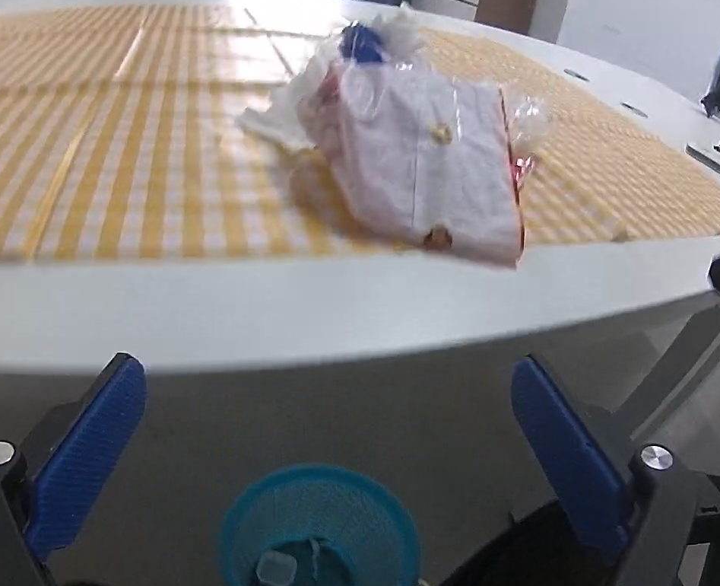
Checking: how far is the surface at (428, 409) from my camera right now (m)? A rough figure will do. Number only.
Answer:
1.20
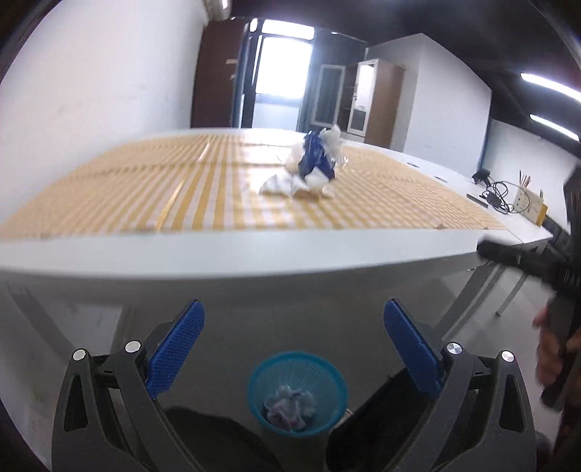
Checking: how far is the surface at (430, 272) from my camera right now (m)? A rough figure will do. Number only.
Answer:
0.22
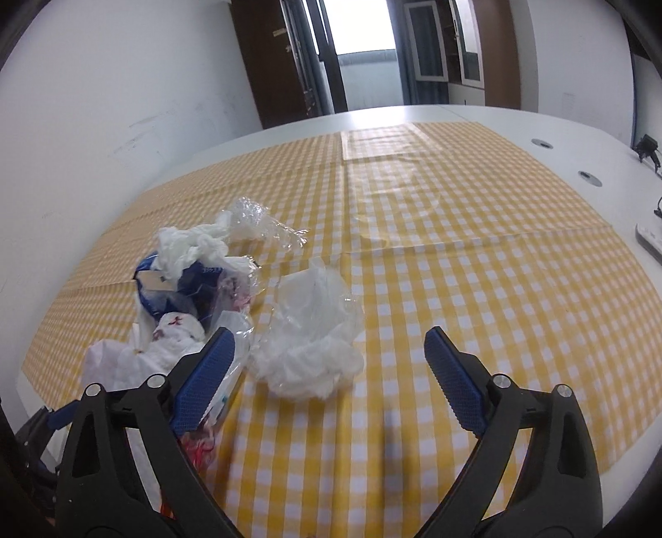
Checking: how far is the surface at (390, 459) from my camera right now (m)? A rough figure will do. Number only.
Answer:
0.13
